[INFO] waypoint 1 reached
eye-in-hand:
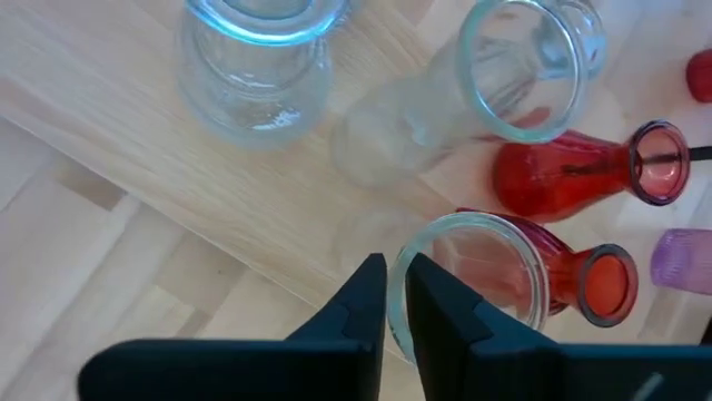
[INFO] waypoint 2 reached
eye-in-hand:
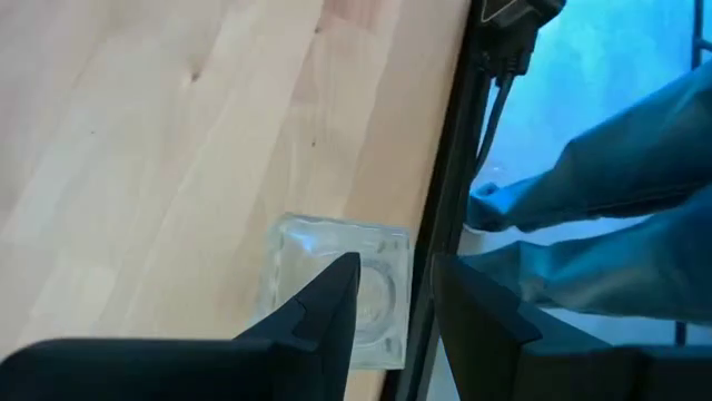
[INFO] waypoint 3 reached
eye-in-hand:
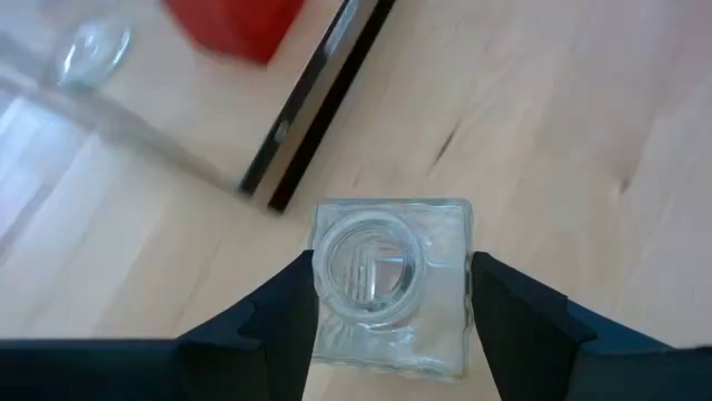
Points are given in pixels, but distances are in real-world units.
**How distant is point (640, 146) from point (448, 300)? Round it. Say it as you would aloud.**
Fifteen centimetres

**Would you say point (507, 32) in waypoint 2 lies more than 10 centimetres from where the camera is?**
Yes

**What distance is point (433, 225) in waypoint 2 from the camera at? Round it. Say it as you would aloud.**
Twenty-two centimetres

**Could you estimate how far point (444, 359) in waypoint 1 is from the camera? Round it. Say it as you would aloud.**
Seven centimetres

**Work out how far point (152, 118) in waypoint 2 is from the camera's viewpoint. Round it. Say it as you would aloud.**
Seventeen centimetres

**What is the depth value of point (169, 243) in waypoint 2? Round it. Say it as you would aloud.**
Seventeen centimetres

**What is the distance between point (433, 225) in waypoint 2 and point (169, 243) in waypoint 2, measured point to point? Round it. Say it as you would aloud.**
Fourteen centimetres

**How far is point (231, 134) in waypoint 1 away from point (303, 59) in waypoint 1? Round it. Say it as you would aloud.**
Seven centimetres

